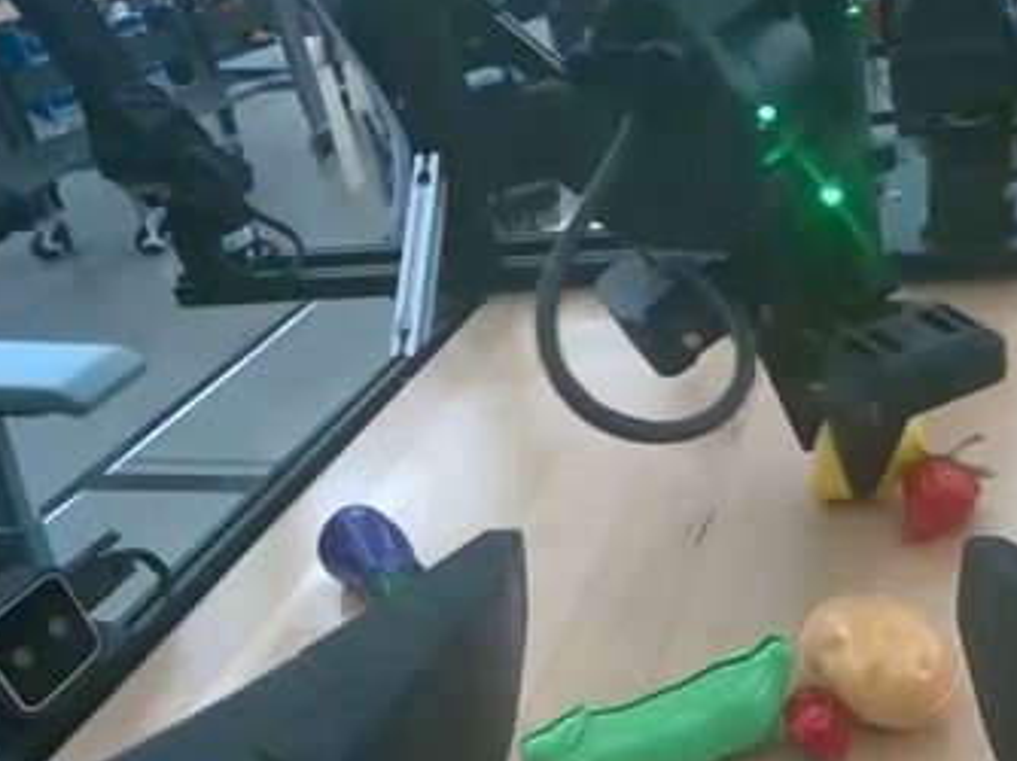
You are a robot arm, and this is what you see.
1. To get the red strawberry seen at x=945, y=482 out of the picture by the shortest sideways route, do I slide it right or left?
Right.
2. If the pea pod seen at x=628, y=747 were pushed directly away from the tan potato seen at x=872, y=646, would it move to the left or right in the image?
Left.
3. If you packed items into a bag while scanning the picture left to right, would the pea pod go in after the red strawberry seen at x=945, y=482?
No.
